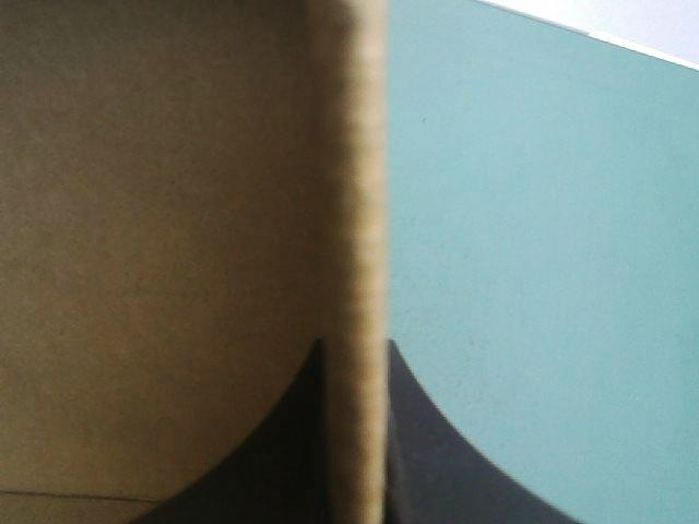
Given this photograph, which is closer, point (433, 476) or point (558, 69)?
point (433, 476)

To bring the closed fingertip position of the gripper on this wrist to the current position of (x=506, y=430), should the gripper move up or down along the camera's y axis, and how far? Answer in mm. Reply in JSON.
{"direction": "down", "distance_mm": 115}

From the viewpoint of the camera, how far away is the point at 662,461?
1.410 feet

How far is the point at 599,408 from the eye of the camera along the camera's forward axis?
431mm

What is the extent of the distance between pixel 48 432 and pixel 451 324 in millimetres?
300

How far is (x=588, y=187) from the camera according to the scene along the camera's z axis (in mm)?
484

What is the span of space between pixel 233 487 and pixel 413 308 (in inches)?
14.27

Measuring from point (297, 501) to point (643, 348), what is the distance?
46.8 cm

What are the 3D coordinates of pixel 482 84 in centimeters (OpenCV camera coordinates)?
(12.1, -13.8, 49.0)

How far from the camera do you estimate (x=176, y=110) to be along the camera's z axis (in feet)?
0.537

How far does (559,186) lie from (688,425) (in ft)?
0.724

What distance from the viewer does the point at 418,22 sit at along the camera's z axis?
1.619 feet

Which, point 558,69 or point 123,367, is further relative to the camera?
point 558,69

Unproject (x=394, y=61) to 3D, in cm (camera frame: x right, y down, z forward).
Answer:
(4.1, -15.5, 47.7)

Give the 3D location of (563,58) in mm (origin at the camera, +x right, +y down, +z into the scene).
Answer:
(204, -169, 517)

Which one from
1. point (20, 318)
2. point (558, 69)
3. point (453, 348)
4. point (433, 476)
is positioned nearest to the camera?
point (433, 476)

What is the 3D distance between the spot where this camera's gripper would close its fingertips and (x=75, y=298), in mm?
105

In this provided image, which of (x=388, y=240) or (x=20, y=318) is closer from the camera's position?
(x=20, y=318)

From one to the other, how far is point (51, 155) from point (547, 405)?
389 millimetres

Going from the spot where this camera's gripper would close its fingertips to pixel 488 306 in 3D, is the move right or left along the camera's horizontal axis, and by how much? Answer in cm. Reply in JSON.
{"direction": "right", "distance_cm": 11.2}

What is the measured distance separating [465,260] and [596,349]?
129 mm

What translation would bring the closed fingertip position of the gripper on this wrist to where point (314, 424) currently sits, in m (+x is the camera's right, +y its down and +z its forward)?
(-0.007, -0.003, -0.039)

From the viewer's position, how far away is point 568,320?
44.6 cm

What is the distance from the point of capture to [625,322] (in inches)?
17.94

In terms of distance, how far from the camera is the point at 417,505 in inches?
2.44

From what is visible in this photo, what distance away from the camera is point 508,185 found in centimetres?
46.8

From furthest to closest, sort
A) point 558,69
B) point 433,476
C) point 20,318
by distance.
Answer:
point 558,69, point 20,318, point 433,476
